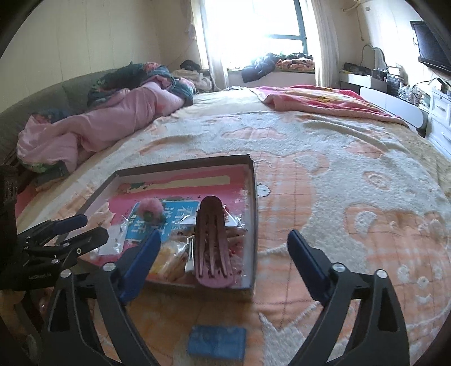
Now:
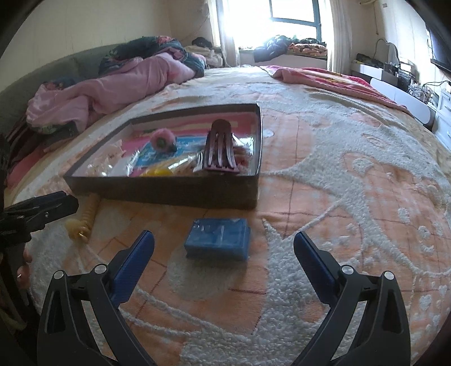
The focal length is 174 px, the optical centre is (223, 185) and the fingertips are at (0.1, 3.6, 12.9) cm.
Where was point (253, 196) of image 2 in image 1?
[249, 296]
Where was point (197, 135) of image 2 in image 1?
[186, 197]
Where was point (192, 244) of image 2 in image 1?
[193, 352]
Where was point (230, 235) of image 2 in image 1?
[227, 345]
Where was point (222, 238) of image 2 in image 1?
[220, 347]
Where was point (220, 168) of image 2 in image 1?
[213, 280]
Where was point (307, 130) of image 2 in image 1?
[306, 179]
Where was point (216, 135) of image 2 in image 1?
[206, 221]
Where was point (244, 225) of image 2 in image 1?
[240, 334]
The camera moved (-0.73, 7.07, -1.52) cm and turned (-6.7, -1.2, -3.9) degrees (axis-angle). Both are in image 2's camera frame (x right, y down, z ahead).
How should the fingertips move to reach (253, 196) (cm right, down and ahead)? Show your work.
In image 1: (249, 296)
Lens distortion: too large to triangulate
Estimated depth ≈ 14.7 cm
Right of the camera = (x - centre x) · depth / focal length = (253 - 223) · 14.7 / 174 = 2.5 cm
Down from the camera = (y - centre y) · depth / focal length = (196 - 185) · 14.7 / 174 = 0.9 cm
From the fingertips = (right, down, depth) - fingertips = (2.5, 0.9, 14.7) - (0.1, 3.6, 12.9) = (2.4, -2.7, 1.8) cm
Between the fingers? no
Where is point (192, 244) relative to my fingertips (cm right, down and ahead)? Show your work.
In image 1: (193, 352)
Lens distortion: too large to triangulate
Estimated depth ≈ 11.0 cm
Right of the camera ≈ -2.1 cm
Down from the camera ≈ 4.0 cm
From the fingertips = (right, down, depth) - fingertips = (-2.1, 4.0, 11.0) - (0.1, 3.6, 12.9) = (-2.2, 0.4, -1.9) cm
Between the fingers? maybe
